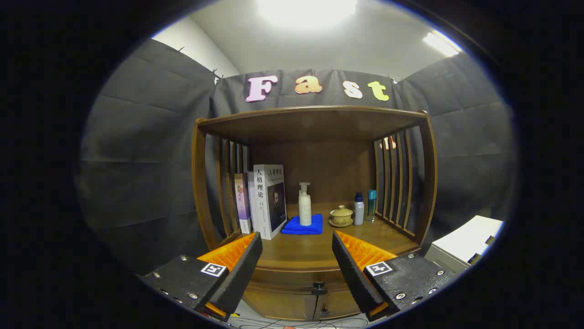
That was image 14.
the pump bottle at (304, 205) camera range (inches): 19.8
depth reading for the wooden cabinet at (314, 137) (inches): 19.9
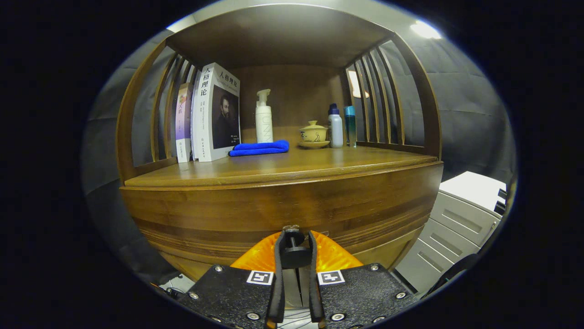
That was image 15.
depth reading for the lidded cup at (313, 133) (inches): 14.4
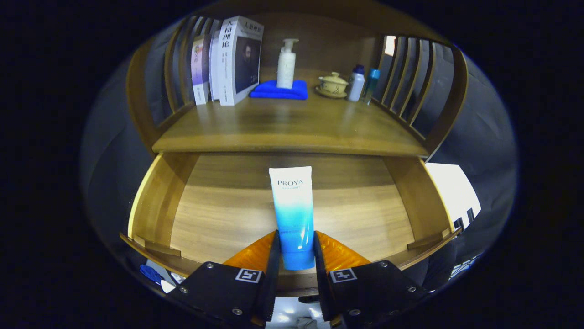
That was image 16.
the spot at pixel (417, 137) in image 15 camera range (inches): 33.1
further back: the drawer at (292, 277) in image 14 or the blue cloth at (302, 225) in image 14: blue cloth
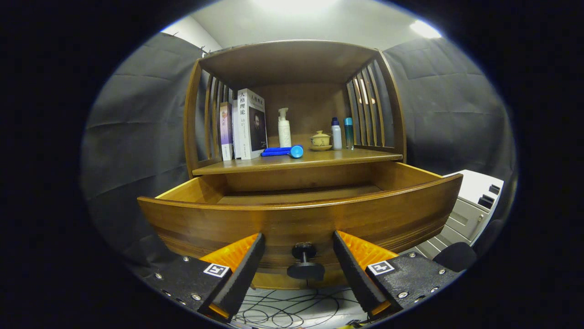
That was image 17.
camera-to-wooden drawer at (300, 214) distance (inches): 5.3
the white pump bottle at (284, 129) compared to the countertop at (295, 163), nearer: countertop
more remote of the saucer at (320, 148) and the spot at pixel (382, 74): saucer at (320, 148)
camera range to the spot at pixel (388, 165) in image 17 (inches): 13.7
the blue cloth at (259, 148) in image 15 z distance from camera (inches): 13.2
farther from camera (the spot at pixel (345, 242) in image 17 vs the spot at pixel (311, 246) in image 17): spot at pixel (311, 246) in image 17
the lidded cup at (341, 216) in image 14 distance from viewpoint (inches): 18.4
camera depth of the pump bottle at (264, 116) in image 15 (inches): 14.1
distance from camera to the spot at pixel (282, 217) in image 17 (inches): 5.3
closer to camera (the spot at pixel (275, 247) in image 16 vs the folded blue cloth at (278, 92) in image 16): spot at pixel (275, 247) in image 16
